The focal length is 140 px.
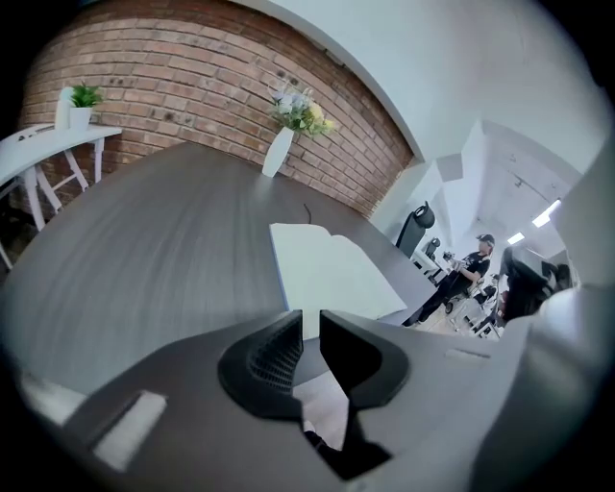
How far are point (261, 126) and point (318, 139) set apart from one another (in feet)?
0.96

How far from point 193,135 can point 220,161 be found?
263 millimetres

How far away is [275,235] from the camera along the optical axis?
252 mm

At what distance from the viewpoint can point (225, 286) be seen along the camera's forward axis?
0.13 m

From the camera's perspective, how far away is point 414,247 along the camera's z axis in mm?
1153

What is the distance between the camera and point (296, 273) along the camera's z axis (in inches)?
8.13

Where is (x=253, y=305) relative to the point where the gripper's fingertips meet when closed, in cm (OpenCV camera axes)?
(-6.5, 1.0, 2.6)

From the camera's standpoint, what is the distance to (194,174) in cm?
26.9

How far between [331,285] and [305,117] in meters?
0.57

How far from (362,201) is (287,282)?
41.34 inches

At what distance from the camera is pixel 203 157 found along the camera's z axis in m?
0.38

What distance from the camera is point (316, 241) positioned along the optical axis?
310 mm

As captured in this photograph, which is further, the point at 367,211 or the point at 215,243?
the point at 367,211

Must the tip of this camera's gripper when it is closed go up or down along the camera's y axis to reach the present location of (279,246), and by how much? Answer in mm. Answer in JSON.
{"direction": "up", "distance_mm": 47}

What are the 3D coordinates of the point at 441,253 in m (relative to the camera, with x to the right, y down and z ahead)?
(3.375, 0.265, 2.945)

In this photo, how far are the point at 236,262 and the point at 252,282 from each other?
33 millimetres

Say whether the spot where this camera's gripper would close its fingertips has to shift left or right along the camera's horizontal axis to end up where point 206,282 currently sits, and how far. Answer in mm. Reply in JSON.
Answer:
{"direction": "left", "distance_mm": 110}

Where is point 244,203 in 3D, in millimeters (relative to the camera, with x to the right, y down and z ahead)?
(-135, -84, 286)

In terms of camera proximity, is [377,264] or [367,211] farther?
[367,211]

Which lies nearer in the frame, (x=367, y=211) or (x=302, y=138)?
(x=302, y=138)

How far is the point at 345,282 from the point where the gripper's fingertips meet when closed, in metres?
0.15

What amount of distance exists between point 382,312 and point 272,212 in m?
0.30

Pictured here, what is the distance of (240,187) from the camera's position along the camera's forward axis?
33.6cm

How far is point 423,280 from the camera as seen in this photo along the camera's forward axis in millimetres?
576

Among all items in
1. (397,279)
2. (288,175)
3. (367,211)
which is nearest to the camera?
(397,279)

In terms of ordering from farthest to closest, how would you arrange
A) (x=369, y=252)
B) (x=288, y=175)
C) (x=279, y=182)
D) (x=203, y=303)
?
(x=288, y=175)
(x=279, y=182)
(x=369, y=252)
(x=203, y=303)

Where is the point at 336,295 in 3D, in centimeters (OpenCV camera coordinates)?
(4.2, 8.0, 21.2)
